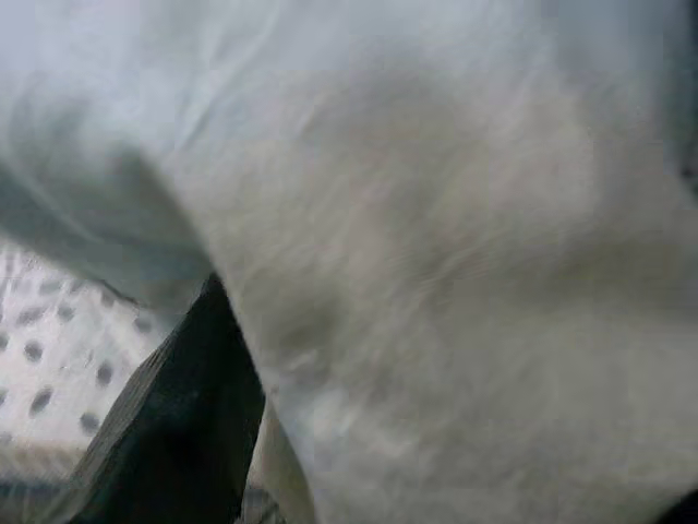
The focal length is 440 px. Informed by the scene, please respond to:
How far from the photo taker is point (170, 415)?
5.9cm

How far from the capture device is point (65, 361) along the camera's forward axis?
0.133m

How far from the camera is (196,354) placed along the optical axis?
0.213ft
